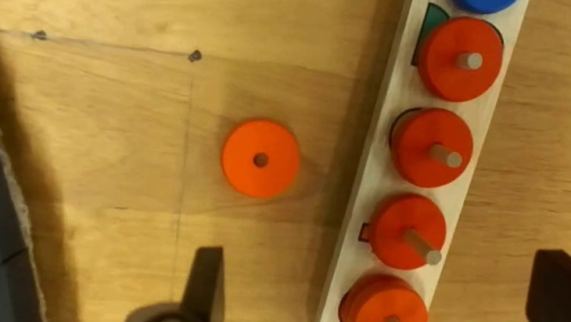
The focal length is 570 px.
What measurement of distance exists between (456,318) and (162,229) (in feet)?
0.54

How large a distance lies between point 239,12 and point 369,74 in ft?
0.22

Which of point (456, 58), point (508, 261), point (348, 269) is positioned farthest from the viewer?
point (508, 261)

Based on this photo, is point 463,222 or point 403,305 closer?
point 403,305

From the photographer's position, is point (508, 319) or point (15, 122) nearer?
point (15, 122)

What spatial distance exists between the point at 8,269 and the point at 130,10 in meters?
0.12

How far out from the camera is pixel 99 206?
0.28m

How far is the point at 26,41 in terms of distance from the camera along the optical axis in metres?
0.26

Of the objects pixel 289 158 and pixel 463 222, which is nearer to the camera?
pixel 289 158

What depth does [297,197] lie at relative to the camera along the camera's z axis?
0.29 meters

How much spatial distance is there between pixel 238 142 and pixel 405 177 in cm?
8.0

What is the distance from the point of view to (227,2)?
0.869ft

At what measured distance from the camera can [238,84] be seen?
273 millimetres

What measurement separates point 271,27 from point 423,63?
0.233 feet

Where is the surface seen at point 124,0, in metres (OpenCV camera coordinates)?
(-0.072, -0.071, 0.258)

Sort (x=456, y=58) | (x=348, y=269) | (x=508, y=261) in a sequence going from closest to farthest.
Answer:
(x=456, y=58) < (x=348, y=269) < (x=508, y=261)

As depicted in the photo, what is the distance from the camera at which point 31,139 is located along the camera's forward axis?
0.870ft

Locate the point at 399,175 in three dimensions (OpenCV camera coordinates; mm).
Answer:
(55, 7, 278)

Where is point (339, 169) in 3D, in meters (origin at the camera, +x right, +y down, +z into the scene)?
(0.027, 0.004, 0.287)

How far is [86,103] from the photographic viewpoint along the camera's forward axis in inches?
10.46

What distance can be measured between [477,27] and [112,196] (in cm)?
18.5

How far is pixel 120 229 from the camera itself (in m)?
0.28

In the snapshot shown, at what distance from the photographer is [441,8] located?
0.26 meters
